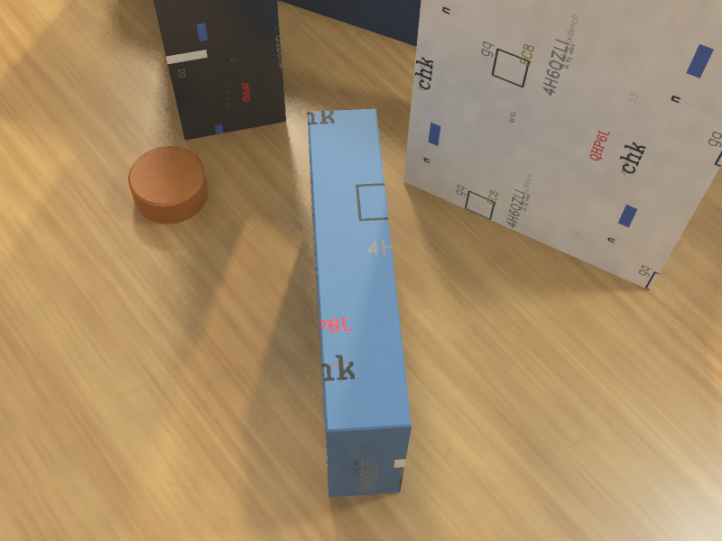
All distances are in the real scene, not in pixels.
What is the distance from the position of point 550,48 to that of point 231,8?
6.92 inches

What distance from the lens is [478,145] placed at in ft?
1.614

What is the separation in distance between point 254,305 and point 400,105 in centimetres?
17.0

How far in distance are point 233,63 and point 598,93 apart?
0.212 m

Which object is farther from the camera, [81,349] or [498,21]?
[81,349]

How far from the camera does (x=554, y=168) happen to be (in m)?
0.476

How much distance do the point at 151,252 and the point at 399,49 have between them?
0.721 feet

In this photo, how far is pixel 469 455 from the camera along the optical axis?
463mm

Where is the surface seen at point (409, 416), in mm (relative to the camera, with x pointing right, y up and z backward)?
(20, -61, -380)

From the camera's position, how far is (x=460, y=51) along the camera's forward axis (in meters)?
0.445

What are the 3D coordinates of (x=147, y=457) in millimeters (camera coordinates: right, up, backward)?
(-107, -94, -459)

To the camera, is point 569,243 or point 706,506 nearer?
point 706,506

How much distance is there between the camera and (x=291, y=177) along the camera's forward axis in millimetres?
553

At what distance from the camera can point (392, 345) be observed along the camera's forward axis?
1.301ft

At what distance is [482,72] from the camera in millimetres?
449

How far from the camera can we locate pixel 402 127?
1.888 ft
